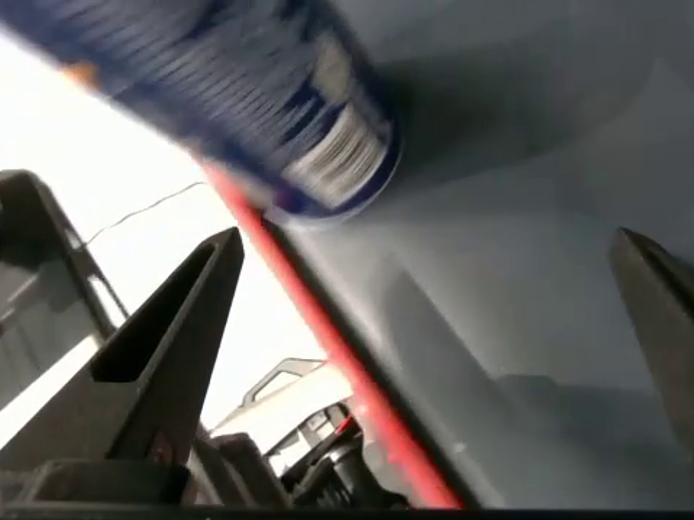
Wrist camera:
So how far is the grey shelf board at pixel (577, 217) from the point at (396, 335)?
0.07 meters

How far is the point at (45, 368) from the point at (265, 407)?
0.67 meters

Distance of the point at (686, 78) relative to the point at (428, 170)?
0.09 meters

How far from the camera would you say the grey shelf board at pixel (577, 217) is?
0.14 meters

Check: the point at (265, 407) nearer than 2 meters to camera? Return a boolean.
True

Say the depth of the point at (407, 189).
0.17 meters

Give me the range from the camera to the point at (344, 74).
0.13 meters

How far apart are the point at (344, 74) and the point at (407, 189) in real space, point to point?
0.05 meters

